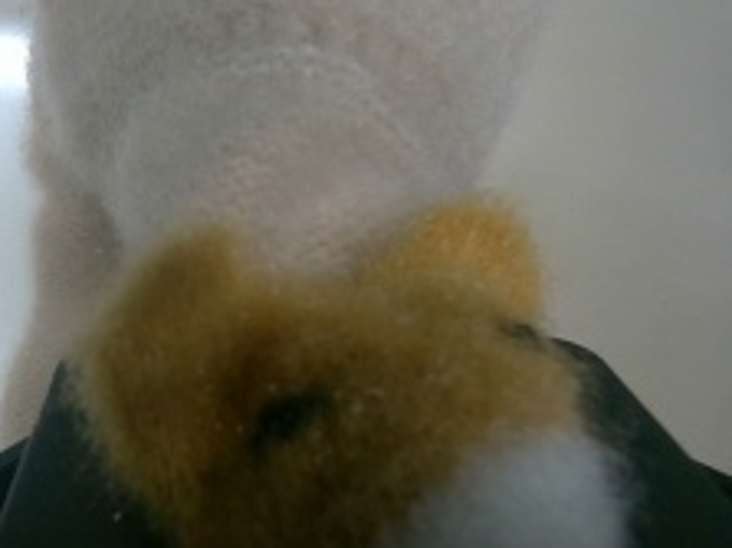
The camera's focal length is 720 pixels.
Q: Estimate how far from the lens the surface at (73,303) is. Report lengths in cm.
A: Looks like 16.0 centimetres.
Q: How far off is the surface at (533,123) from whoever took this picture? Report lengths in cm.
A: Depth: 20.5 centimetres.
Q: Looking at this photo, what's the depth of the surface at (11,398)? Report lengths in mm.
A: I'd say 153 millimetres.
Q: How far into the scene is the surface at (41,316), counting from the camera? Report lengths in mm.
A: It's 157 millimetres away.
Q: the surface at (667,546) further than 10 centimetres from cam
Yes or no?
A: No.
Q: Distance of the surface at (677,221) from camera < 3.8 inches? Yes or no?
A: No.
